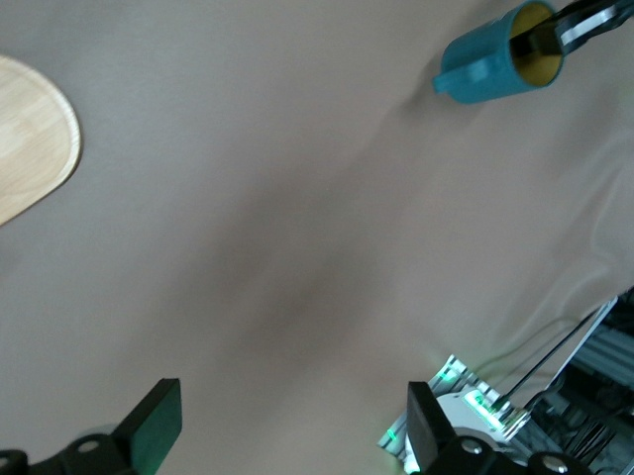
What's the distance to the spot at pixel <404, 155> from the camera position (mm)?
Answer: Roughly 525 millimeters.
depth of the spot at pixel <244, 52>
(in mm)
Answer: Roughly 424 millimeters.
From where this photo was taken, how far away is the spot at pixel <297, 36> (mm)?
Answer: Roughly 440 millimeters.
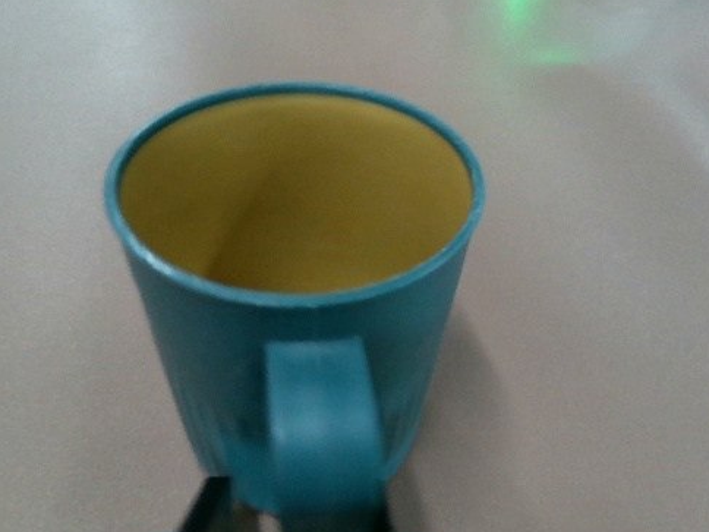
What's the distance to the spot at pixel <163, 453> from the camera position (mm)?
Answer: Roughly 173 millimeters.
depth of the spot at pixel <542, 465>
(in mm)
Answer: Roughly 180 millimeters.
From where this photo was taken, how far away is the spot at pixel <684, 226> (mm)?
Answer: Roughly 280 millimeters.
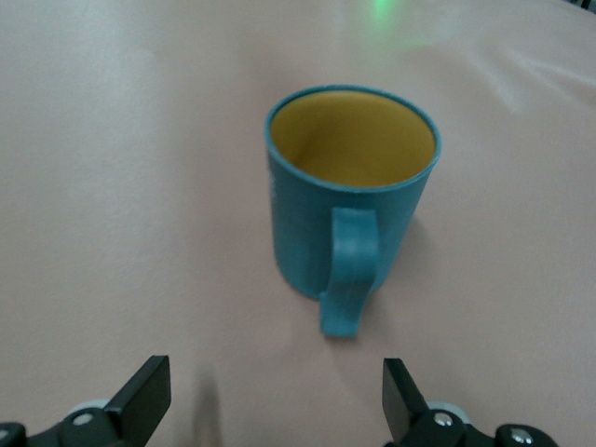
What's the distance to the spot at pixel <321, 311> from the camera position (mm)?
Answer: Roughly 178 millimeters.
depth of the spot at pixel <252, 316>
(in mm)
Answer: Roughly 205 millimeters.
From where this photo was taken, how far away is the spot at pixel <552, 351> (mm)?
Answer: Roughly 198 millimeters.
